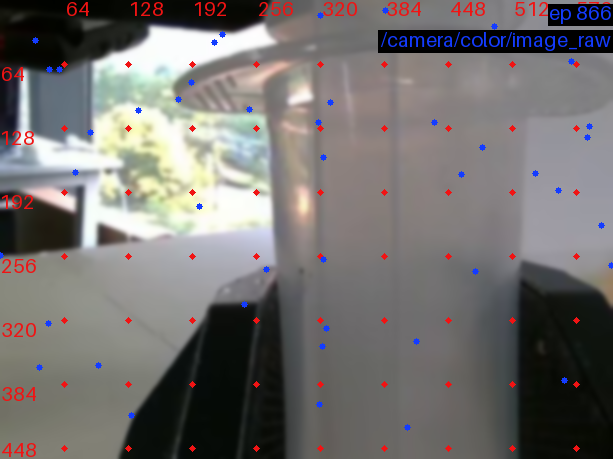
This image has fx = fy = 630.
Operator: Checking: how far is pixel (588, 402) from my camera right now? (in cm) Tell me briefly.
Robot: 6.3 centimetres or so.
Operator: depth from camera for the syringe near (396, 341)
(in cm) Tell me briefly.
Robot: About 7.9 centimetres from the camera.
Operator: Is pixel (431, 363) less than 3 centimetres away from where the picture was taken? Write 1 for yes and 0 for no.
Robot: 0
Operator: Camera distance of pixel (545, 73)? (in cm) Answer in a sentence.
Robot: It's roughly 8.3 centimetres from the lens.
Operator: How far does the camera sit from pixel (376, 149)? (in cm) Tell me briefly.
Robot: Roughly 7.9 centimetres from the viewpoint.
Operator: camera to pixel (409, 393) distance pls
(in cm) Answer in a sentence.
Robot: The depth is 7.9 centimetres.
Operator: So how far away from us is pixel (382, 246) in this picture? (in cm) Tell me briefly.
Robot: Somewhere near 7.9 centimetres.
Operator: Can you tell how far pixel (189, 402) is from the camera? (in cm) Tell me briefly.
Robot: Estimated at 6.6 centimetres.
